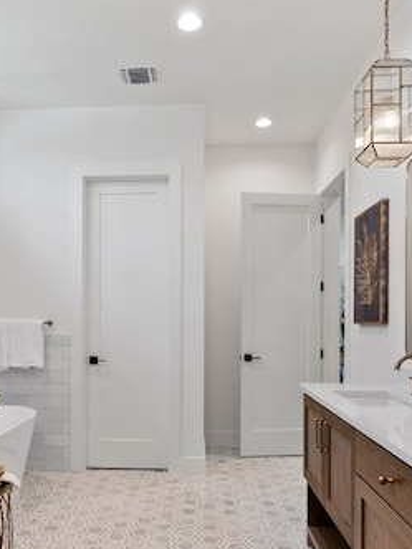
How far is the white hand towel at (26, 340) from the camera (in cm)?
363.7
